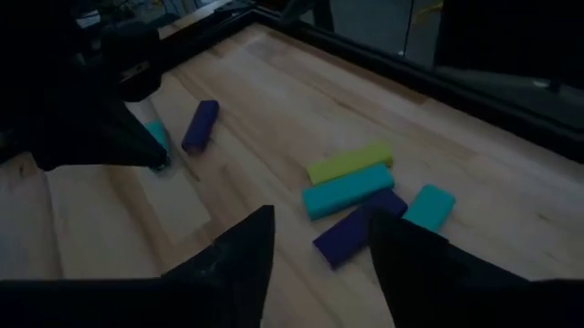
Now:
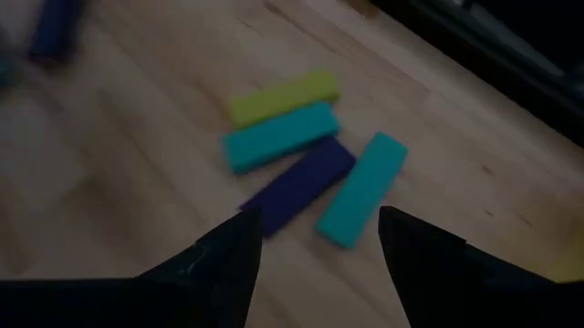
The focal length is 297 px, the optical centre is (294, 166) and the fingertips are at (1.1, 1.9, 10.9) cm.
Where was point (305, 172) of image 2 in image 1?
[365, 215]
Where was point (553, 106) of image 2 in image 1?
out of view
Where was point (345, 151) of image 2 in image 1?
[399, 200]
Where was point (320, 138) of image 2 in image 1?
[379, 189]
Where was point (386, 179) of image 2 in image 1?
[435, 221]
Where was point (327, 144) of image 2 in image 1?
[383, 193]
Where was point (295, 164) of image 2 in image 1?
[356, 209]
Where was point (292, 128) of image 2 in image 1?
[355, 183]
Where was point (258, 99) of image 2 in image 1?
[330, 164]
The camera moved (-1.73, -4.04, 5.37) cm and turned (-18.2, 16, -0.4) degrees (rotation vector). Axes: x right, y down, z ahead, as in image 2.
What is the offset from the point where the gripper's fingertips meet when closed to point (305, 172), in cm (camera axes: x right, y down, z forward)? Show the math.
Same point in image 1: (365, 215)
Lens distortion: small
Without the rotation = (365, 215) rotated by (18.2, -16, 0.4) degrees = (280, 119)
Disparity in y = 119 − 172 = -53 px
Pixels from centre = 119 − 166 = -47 px
Depth = (focal length × move down − pixels from centre × move ahead) / disparity = (297 × (-4.04) − (-47) × 5.37) / (-53) = (-1199.88 − (-252.39)) / (-53) = -947.49 / (-53) = 17.9 cm
Right of the camera = (x − centre x) × depth / focal length = (305 − 294) × 17.9 / 297 = 0.7 cm
Down from the camera = (y − centre y) × depth / focal length = (172 − 166) × 17.9 / 297 = 0.4 cm
From the fingertips = (right, down, depth) − fingertips = (0.7, 0.4, 17.9) − (1.1, 1.9, 10.9) = (-0.4, -1.5, 7.0) cm
Between the fingers? no
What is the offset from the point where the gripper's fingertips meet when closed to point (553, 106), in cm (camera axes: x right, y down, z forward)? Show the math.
Same point in image 1: out of view, so can't triangulate
Depth by eye ≈ 20.5 cm
Right of the camera ≈ 18.2 cm
Down from the camera ≈ -4.2 cm
From the fingertips = (right, down, depth) − fingertips = (18.2, -4.2, 20.5) − (1.1, 1.9, 10.9) = (17.1, -6.1, 9.6) cm
Between the fingers? no
